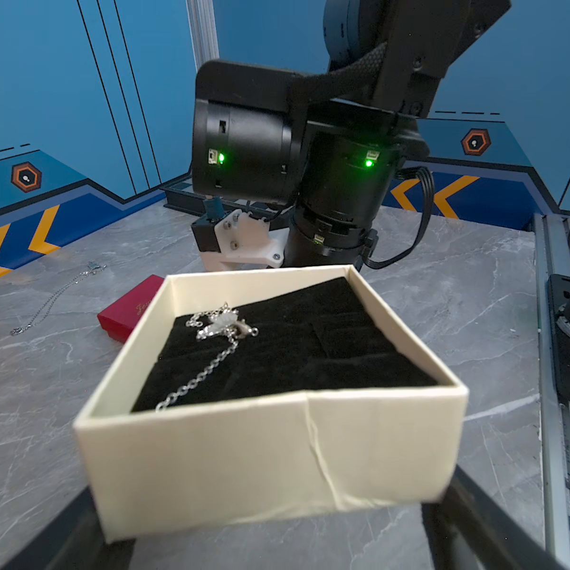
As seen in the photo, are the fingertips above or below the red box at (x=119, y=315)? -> Below.
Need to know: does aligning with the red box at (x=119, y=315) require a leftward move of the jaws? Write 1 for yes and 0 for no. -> 1
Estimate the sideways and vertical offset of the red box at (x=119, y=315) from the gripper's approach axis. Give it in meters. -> Left 0.18 meters, down 0.11 meters.
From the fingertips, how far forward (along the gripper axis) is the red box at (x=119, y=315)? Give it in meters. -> 0.24 meters.
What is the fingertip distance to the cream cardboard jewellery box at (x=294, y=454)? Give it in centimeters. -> 4 centimeters.
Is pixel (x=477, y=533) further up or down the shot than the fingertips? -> Down.
